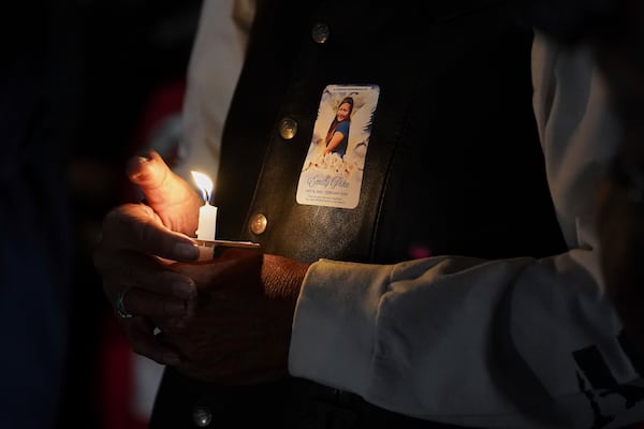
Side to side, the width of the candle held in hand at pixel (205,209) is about 0.5 inches.
